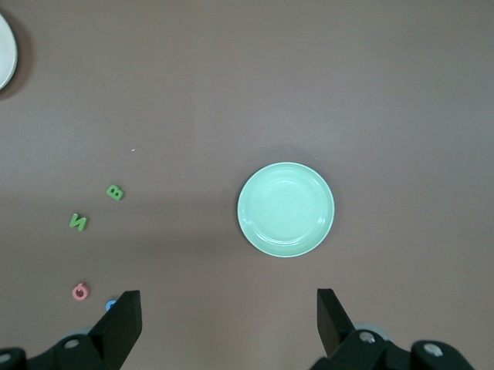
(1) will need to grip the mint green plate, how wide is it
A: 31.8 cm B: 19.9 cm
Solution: B
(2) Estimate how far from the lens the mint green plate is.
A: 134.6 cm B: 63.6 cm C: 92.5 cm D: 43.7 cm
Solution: B
